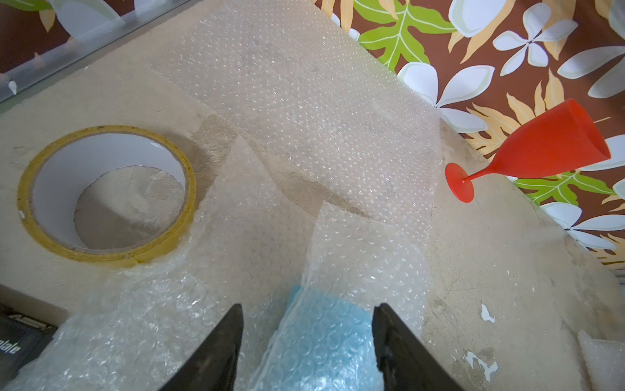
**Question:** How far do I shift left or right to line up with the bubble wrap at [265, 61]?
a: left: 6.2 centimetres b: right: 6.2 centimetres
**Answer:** a

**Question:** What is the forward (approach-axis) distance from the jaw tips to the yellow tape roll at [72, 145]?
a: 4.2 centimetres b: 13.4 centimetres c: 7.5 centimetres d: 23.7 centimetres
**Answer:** c

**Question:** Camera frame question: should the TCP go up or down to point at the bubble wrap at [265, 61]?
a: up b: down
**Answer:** a

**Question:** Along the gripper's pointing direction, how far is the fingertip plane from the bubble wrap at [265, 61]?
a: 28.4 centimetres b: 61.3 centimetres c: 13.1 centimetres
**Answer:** a

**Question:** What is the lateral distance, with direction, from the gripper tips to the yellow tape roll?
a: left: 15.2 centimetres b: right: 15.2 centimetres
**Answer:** a

